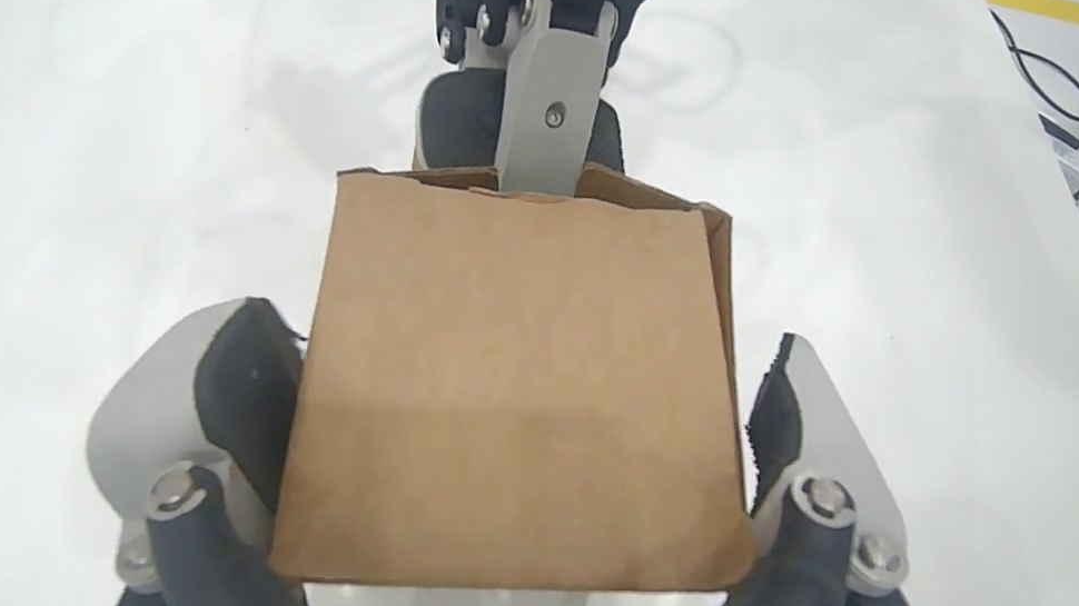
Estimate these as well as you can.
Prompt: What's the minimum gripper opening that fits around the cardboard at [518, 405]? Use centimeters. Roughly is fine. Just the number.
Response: 8

